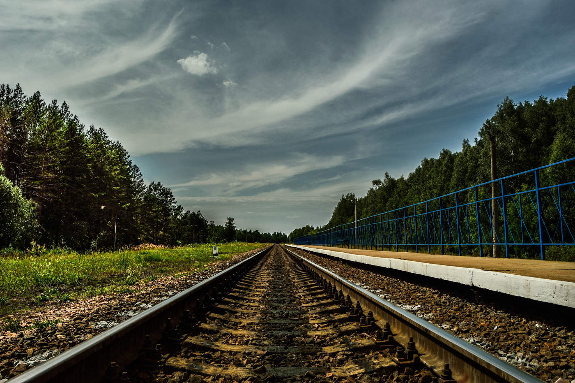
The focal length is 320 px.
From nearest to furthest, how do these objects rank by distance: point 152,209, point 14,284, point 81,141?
1. point 14,284
2. point 81,141
3. point 152,209

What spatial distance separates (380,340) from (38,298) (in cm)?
653

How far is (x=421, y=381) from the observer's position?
2.04m

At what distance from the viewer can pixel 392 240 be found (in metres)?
20.9

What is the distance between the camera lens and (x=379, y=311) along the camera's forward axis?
3.68 metres

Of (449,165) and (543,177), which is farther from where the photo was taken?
(449,165)

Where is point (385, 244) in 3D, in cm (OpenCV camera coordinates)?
(509, 272, 1673)

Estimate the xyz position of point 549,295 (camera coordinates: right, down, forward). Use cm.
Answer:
(246, 98, 303)

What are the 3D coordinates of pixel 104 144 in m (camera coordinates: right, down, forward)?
(-30.32, -7.76, 53.62)

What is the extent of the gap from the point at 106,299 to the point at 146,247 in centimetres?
2116

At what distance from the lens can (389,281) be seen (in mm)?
7844

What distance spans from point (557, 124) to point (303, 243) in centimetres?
4598

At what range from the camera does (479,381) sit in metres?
1.85

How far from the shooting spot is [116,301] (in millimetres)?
5402

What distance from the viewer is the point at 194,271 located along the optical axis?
10.6 m

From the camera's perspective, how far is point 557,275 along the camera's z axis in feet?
11.8

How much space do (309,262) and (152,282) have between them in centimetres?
556

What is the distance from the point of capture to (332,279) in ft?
23.2

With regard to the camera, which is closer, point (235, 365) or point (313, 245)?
point (235, 365)

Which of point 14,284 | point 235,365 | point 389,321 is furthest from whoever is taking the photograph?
point 14,284

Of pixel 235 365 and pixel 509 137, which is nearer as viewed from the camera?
pixel 235 365

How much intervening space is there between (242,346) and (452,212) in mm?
9785

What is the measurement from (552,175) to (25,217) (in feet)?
159
